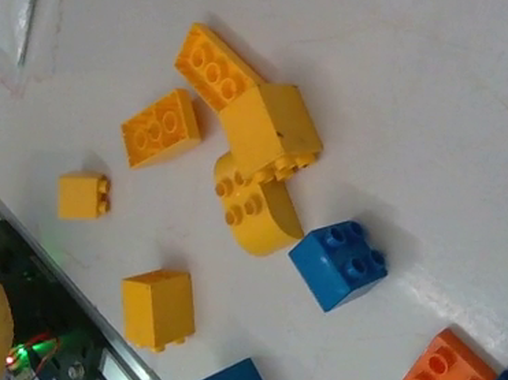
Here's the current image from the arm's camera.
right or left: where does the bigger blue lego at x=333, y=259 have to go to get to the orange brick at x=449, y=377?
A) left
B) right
B
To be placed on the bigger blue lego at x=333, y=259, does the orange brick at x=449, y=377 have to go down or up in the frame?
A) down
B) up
B
